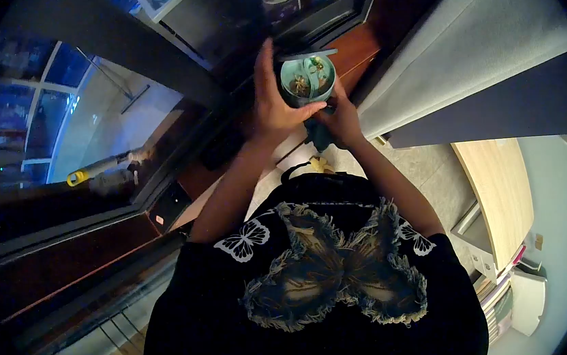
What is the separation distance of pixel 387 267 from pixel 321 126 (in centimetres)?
32.2

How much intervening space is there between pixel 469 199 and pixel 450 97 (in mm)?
1603

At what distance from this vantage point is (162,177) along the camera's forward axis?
0.463m

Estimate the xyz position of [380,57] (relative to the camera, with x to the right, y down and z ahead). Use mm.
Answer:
(285, -351, 495)

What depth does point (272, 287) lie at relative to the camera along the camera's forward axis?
0.562 feet

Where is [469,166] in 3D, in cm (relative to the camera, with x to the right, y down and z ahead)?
(86.3, -4.6, 68.2)

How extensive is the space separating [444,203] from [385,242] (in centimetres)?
162.9

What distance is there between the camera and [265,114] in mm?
311

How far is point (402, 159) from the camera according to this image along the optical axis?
1318 millimetres

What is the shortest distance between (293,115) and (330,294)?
10.18 inches

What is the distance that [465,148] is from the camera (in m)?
0.667

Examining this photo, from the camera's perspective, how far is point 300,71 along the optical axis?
36.1 cm

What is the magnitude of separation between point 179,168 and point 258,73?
1.023 ft

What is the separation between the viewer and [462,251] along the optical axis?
1.323 m

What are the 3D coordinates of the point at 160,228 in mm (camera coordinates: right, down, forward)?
(-357, 151, 522)

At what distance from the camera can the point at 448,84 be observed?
261 millimetres

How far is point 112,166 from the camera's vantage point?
0.419 m
